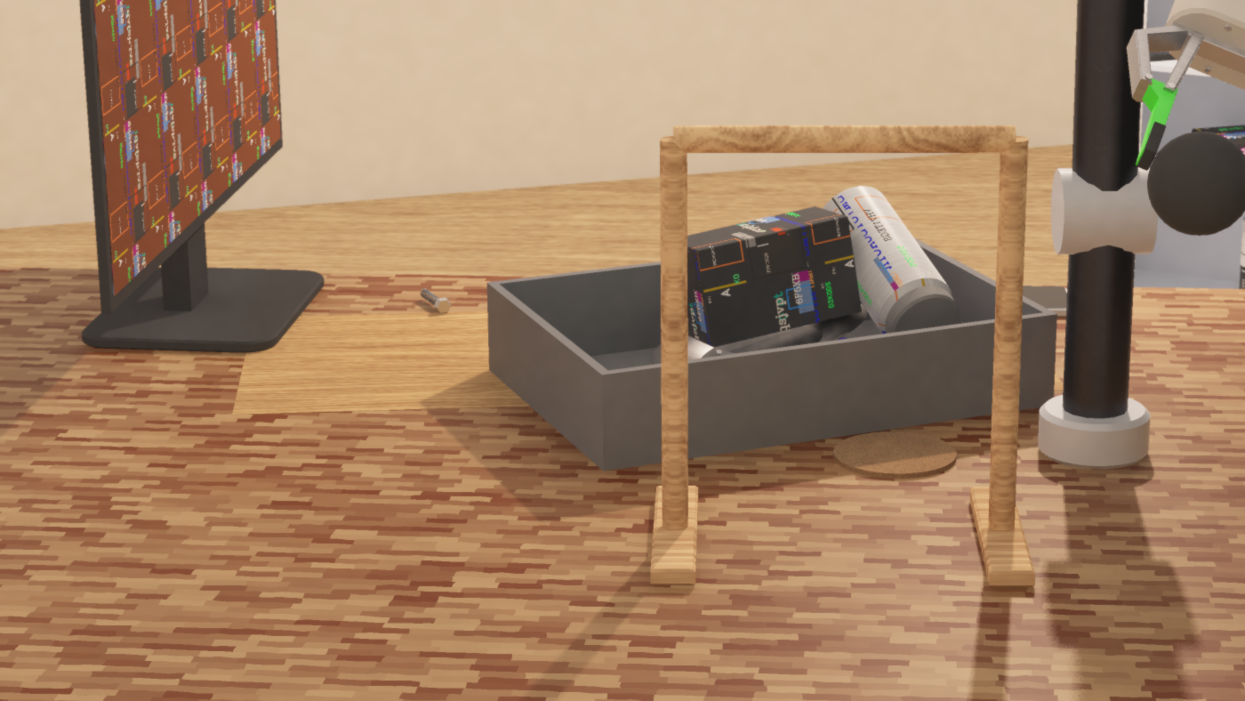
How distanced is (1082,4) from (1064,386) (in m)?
0.29

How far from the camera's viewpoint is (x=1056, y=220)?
2050 millimetres

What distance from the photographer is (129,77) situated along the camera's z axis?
86.74 inches

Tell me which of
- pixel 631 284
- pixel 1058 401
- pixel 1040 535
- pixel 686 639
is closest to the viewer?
pixel 686 639

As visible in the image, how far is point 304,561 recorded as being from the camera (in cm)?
190.8

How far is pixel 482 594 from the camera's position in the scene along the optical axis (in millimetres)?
1851

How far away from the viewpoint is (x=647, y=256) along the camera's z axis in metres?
5.20

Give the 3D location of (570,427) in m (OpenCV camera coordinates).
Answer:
(-0.040, 0.058, 2.128)

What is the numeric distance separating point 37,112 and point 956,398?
3534 mm

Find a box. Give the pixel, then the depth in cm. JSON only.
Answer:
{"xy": [770, 276], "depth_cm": 220.2}

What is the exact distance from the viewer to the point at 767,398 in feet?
6.91

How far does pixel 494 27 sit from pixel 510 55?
2.62 inches

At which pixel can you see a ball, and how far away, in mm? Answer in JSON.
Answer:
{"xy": [1198, 183], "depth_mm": 1666}

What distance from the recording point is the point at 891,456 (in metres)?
2.08

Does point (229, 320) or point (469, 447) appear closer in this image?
point (469, 447)

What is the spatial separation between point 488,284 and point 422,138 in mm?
3363

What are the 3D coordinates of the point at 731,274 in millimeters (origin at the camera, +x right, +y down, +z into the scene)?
(85, -60, 2191)

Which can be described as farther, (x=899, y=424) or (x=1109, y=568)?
(x=899, y=424)

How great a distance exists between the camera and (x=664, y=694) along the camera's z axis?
1.70 metres
